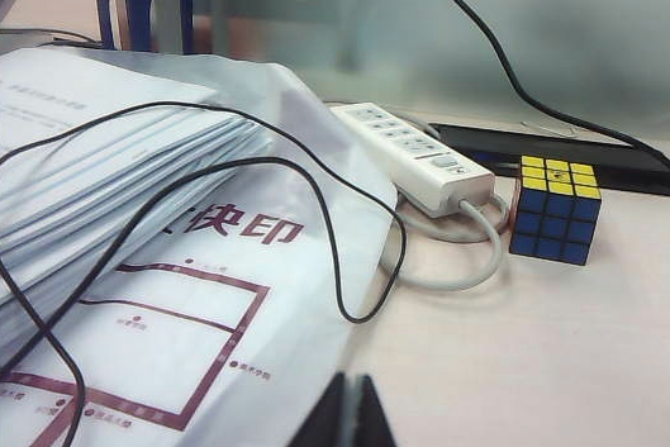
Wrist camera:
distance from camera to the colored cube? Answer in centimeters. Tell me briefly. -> The estimated depth of the colored cube from the camera is 41.7 centimeters.
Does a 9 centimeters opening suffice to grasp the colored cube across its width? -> yes
